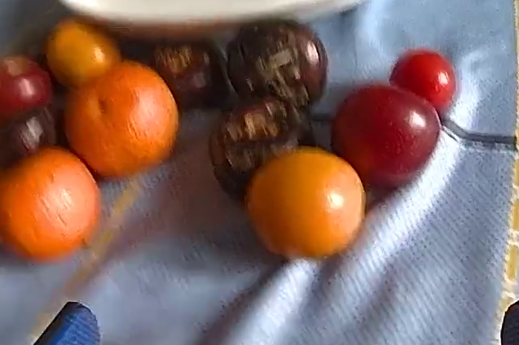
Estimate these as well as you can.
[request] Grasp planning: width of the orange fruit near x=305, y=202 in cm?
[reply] The orange fruit near x=305, y=202 measures 3.8 cm across.
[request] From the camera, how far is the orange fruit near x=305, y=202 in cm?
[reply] The camera sees the orange fruit near x=305, y=202 at a depth of 15.4 cm.
